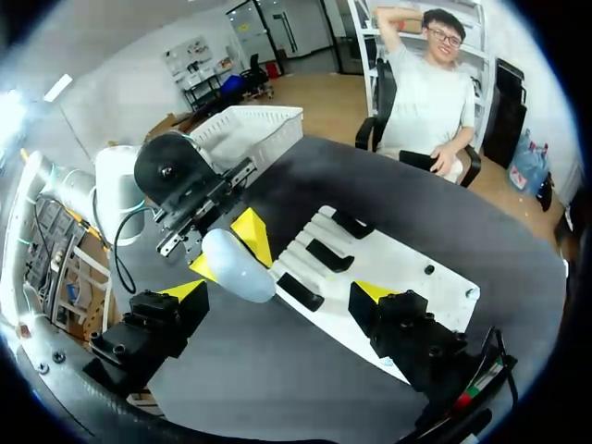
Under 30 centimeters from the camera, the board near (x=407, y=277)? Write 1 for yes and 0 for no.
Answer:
1
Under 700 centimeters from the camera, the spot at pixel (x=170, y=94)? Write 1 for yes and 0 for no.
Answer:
1
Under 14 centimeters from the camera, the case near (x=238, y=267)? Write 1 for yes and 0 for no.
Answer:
1
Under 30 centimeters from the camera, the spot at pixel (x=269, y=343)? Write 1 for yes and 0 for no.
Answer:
1
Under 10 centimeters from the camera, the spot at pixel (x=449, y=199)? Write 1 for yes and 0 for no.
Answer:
0
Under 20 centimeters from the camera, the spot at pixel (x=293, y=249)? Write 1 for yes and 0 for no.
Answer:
0
